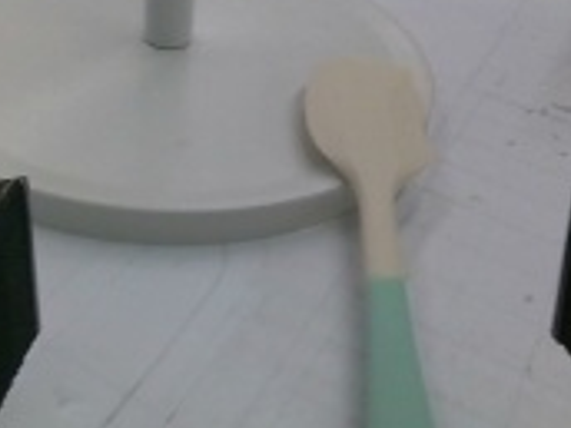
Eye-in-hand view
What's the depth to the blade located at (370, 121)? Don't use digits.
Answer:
two hundred forty-three millimetres
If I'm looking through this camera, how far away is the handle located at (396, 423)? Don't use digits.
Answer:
one hundred sixty-six millimetres
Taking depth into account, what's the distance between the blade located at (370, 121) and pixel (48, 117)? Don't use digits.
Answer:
one hundred five millimetres
